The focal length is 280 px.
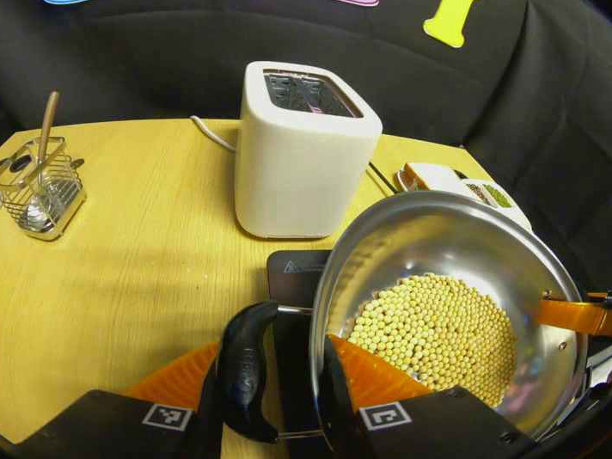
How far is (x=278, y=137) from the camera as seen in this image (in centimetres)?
21.2

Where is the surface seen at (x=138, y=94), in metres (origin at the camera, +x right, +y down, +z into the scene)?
(-0.382, -0.356, 0.486)

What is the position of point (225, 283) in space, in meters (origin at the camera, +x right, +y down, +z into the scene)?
(-0.084, 0.065, 0.282)

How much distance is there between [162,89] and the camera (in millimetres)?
500

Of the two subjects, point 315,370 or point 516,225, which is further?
point 516,225

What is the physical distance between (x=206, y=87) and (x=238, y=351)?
2.081ft

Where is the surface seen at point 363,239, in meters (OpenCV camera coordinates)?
(0.035, 0.007, 0.170)

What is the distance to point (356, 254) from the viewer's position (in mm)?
174

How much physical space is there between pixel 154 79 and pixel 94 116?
19.2 centimetres

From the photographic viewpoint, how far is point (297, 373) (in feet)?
0.514

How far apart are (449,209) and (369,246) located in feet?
0.282

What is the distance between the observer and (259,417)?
0.280 ft

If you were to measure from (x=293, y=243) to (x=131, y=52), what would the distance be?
1.894ft

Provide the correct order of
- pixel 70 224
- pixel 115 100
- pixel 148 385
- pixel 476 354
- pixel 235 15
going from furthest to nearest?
pixel 115 100 > pixel 235 15 > pixel 70 224 > pixel 476 354 > pixel 148 385

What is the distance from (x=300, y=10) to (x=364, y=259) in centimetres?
59.1

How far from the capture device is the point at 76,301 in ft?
0.694

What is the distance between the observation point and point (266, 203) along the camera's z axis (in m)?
0.274

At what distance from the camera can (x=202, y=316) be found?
24.9 cm

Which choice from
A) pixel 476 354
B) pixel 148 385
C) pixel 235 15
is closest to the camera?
pixel 148 385

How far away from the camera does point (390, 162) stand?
46.8 centimetres

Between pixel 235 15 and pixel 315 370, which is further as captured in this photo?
pixel 235 15

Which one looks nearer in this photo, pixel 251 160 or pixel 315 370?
pixel 315 370

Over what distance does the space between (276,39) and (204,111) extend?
26.2 cm
